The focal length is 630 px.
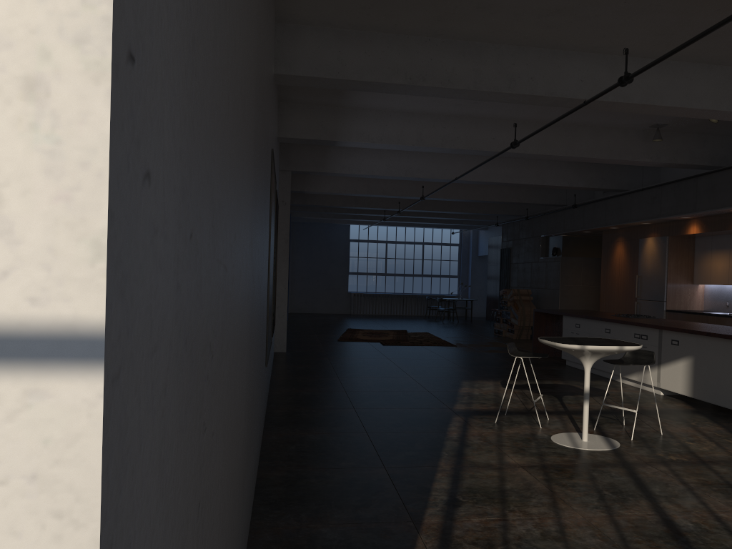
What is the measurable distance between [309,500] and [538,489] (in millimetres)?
1638

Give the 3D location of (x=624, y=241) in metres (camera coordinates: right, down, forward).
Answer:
(4.96, -1.01, 13.57)

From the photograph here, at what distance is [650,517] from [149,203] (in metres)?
4.13

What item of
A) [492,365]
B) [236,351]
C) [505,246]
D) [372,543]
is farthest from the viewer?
[505,246]

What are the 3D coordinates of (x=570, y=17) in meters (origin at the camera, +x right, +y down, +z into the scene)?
(1.65, -2.53, 5.92)

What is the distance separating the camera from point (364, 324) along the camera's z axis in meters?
20.1

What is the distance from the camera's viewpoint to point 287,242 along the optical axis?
12.1 metres

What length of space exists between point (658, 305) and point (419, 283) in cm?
1438

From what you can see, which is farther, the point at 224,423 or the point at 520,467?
the point at 520,467

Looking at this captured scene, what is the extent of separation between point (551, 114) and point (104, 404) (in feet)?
31.1

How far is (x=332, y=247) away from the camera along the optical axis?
25.2m

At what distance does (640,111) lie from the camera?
23.7 feet

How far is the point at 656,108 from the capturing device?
7.07 m

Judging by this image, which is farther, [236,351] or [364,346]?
[364,346]

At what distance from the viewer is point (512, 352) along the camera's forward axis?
6839 mm

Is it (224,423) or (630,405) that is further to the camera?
(630,405)

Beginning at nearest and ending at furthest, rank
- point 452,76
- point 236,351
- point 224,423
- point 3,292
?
point 3,292, point 224,423, point 236,351, point 452,76

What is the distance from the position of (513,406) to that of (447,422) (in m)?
1.29

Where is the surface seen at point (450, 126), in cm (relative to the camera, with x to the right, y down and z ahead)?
(87, -244, 955)

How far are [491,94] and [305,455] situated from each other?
13.6ft

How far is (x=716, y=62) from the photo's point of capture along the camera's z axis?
6982 mm

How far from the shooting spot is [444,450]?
5.49 metres

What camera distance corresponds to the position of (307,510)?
13.1ft
